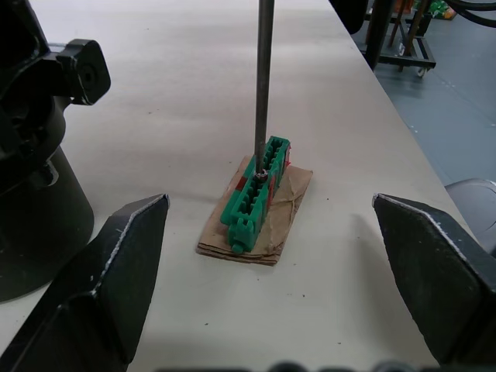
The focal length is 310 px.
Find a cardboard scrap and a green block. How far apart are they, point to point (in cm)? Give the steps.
Cardboard scrap: pixel (267, 251), depth ~ 10.0 cm
Green block: pixel (245, 211), depth ~ 10.1 cm
Difference in the image plane ~ 1.5 cm
Depth difference = 10.1 - 10.0 = 0.1 cm
Straight-line distance = sqrt(difference in the image plane**2 + depth difference**2) = sqrt(1.5**2 + 0.1**2) = 1.5 cm
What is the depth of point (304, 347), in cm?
7.8
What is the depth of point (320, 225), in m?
0.105
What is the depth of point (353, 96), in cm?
16.9
